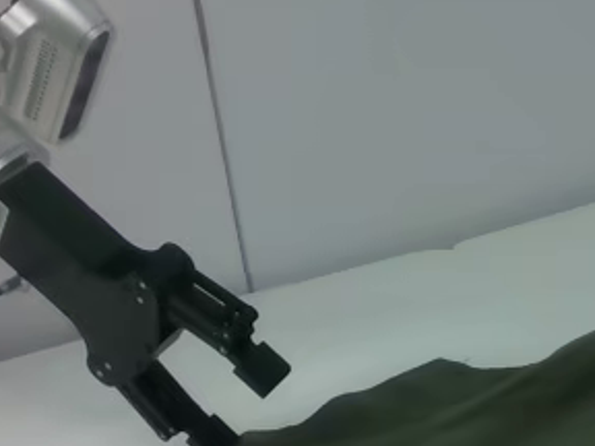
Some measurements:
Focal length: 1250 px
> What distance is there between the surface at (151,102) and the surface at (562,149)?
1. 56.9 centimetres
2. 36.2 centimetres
2.
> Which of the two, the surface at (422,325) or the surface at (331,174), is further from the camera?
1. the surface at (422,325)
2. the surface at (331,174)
2.
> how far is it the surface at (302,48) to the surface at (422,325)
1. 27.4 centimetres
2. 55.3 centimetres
1.
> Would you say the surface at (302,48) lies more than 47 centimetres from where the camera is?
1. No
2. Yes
2.
